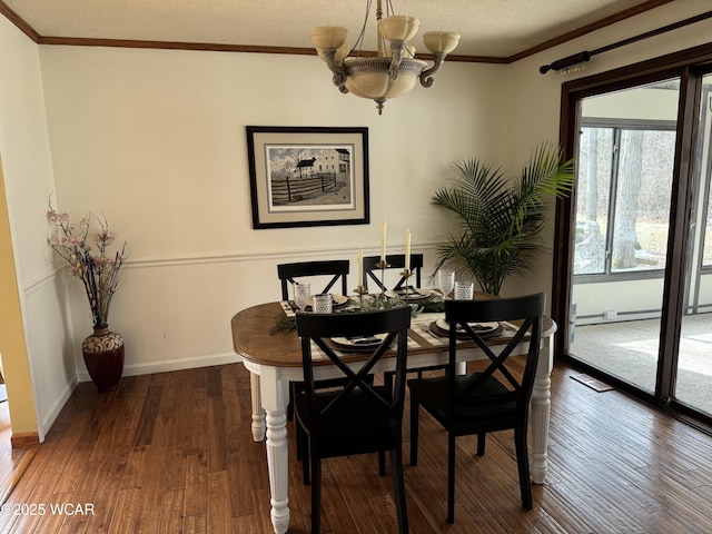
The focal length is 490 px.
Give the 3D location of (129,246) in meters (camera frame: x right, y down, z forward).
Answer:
(-1.72, -0.16, 3.69)

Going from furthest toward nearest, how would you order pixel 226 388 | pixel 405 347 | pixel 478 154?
pixel 478 154
pixel 226 388
pixel 405 347

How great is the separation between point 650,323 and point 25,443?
4.15 m

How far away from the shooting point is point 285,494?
2.04 meters

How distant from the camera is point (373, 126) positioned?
13.5ft

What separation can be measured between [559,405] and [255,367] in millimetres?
2154

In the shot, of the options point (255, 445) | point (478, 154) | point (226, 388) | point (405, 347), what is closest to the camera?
point (405, 347)

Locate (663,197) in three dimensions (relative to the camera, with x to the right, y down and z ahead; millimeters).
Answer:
(2012, -455, 3174)

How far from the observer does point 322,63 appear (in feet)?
12.8

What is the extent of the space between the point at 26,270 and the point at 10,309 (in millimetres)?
274

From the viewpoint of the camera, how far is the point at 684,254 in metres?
3.01

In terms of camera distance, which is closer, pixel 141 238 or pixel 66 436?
pixel 66 436

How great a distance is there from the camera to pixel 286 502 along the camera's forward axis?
6.70 feet

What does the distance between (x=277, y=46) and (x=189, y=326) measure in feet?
7.57

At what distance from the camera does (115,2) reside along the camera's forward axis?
110 inches

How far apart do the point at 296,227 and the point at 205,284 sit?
865 millimetres

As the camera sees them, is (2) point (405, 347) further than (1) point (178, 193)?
No

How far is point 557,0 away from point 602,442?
2.61 metres

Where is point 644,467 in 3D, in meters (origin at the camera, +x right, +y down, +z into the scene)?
(1.46, 1.02, 2.46)

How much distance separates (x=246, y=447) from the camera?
2.74 meters

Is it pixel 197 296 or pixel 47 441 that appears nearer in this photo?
pixel 47 441

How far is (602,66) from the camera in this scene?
3357mm

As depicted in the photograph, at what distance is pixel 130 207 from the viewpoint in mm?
3656
